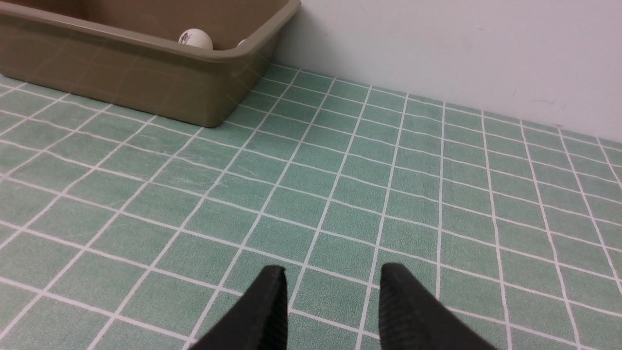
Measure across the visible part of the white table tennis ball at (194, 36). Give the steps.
Physical size ≈ 3.4 cm
Edge pixels: (182, 34), (211, 40)
Size in pixels = √((211 − 182)² + (40 − 34)²) = 30 px
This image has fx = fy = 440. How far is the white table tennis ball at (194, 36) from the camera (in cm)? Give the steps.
Depth = focal length × physical size / size in pixels = 440 × 3.4 / 30 = 49.9 cm
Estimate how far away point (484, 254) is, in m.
0.35
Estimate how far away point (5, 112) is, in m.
0.41
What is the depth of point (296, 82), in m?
0.56
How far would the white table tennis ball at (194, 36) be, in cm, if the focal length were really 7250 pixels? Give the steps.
Depth = focal length × physical size / size in pixels = 7250 × 3.4 / 30 = 821.7 cm
